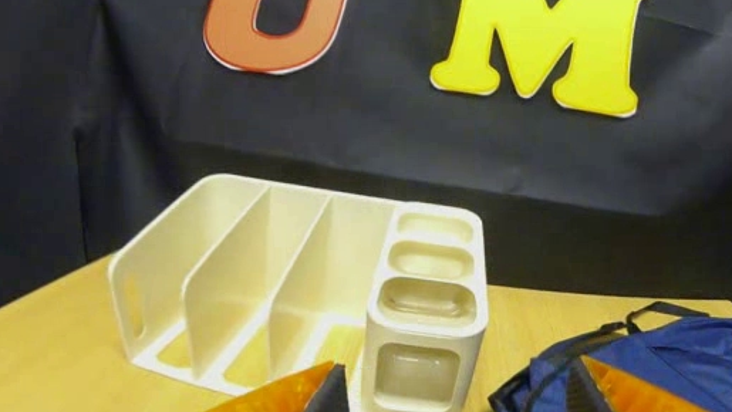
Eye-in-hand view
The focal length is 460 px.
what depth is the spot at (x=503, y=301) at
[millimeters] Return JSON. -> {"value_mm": 598}
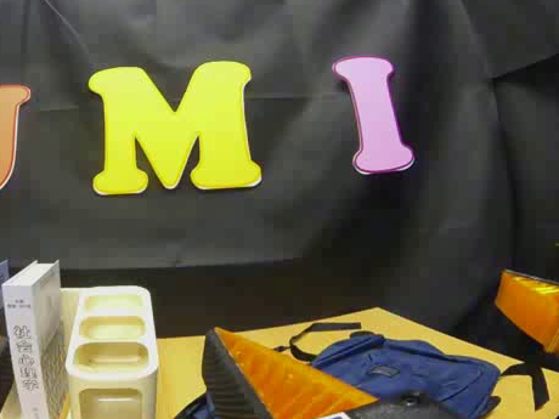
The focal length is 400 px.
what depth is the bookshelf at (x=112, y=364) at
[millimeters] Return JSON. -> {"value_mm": 376}
